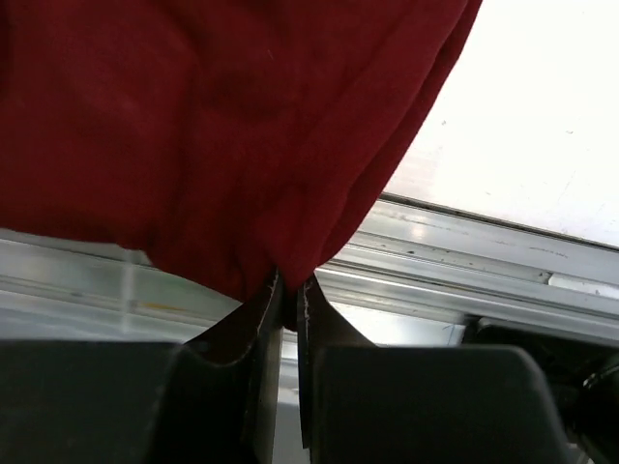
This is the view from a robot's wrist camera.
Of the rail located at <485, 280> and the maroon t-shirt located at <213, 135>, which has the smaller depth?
the maroon t-shirt
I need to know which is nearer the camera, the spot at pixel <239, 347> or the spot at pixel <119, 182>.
the spot at pixel <239, 347>
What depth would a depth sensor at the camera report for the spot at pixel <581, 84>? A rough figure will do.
about 0.18 meters
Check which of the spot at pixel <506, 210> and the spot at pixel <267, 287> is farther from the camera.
the spot at pixel <506, 210>
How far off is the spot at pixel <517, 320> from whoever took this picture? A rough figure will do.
about 0.22 meters
